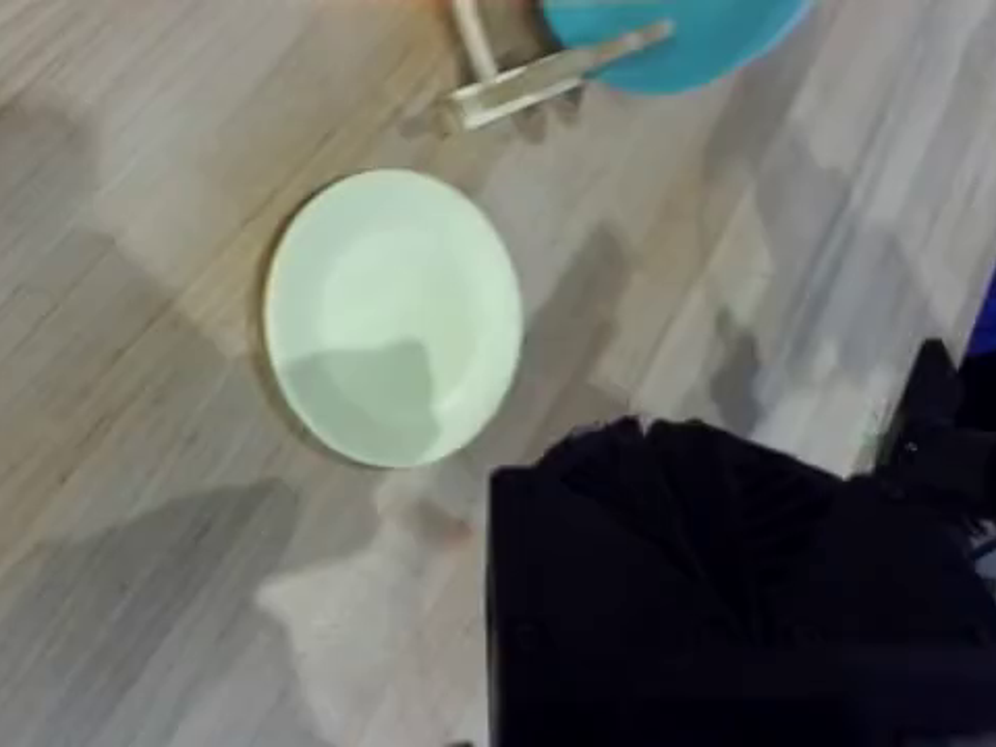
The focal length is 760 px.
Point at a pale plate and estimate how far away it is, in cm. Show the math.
Position in the image: (395, 314)
Edges: (392, 169), (392, 467)
Apparent size = 467 − 169 = 298 px
Real size ≈ 11.5 cm
Depth = focal length × real size / apparent size = 760 × 11.5 / 298 = 29.3 cm
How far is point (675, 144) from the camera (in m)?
0.40
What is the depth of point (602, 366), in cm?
37.3
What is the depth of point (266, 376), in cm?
26.9
